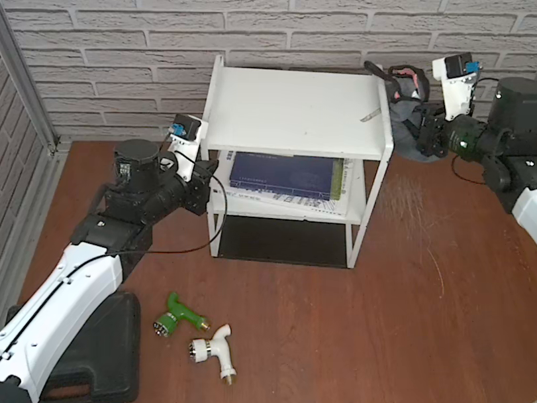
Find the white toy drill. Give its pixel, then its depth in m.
(200, 350), 0.859 m
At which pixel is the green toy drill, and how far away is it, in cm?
(177, 311), 92.3 cm
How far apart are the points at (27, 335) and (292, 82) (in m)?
0.58
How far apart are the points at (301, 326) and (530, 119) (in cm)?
54.2
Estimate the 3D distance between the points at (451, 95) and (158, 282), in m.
0.65
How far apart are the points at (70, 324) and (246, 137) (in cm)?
38.5
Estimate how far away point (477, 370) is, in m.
0.87
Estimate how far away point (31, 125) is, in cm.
117.8
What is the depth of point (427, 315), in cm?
93.6
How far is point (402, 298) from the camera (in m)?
0.96
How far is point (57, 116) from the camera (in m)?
1.21
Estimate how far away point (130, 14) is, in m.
1.00
